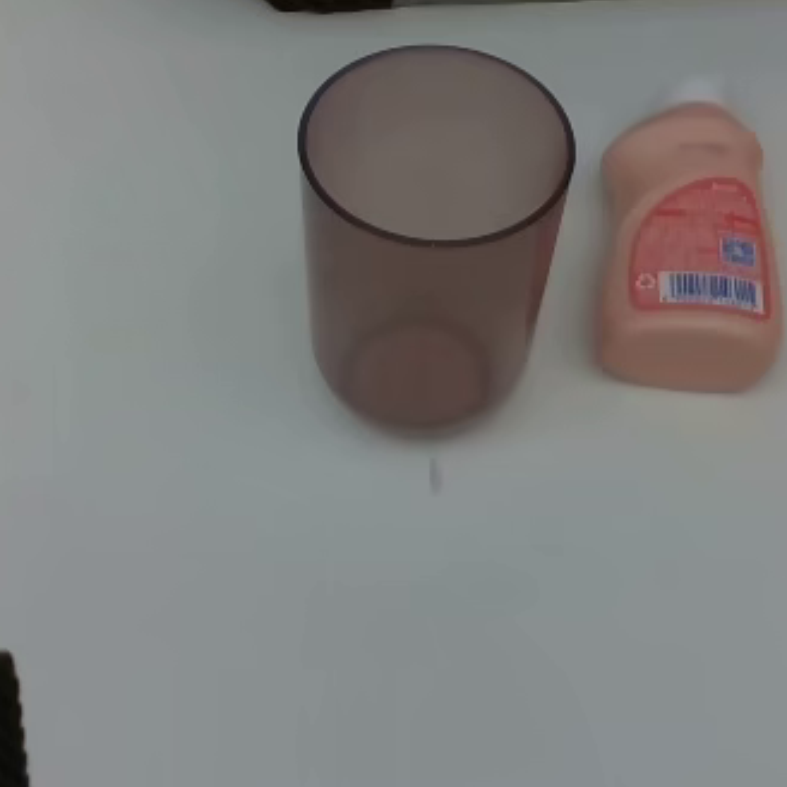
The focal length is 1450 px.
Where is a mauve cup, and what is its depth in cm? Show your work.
Location: (435, 149)
Endpoints: (437, 46), (437, 430)
Apparent span = 430 - 46 = 384 px
Real span ~ 10.8 cm
Depth = focal length * real span / apparent span = 1450 * 10.8 / 384 = 40.8 cm
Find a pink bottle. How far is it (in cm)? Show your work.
Location: (689, 313)
Endpoints: (615, 236), (769, 236)
Apparent span = 769 - 615 = 154 px
Real span ~ 4.6 cm
Depth = focal length * real span / apparent span = 1450 * 4.6 / 154 = 43.3 cm
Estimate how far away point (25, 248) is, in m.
0.46
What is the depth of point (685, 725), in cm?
37.2
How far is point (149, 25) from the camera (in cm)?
51.8
